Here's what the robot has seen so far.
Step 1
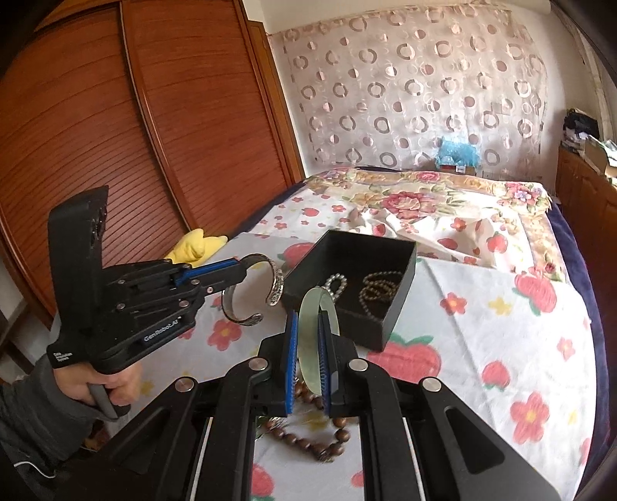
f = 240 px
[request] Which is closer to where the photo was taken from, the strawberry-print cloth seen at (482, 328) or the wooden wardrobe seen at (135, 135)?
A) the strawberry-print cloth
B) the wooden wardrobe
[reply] A
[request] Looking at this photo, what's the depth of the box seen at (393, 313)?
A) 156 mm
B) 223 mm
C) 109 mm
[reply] B
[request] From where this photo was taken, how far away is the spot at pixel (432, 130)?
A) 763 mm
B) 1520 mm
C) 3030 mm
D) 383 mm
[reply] B
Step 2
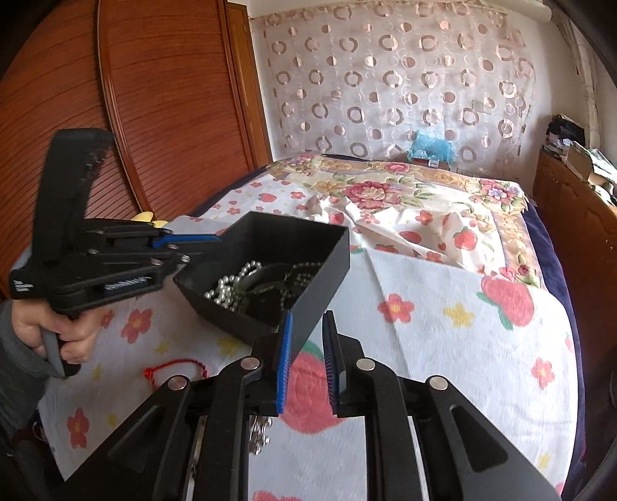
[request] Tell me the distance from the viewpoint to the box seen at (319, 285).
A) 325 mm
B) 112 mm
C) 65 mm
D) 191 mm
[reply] D
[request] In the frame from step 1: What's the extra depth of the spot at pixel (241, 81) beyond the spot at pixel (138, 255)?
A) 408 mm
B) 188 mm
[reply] B
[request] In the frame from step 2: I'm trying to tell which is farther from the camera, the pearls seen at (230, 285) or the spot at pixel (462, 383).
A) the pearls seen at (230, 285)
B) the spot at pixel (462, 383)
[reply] A
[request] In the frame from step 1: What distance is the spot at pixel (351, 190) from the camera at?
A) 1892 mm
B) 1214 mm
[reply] B
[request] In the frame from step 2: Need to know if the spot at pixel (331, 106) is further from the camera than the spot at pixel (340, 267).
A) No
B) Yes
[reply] B
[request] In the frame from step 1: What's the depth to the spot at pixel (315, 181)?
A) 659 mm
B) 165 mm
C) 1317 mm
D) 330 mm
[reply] C
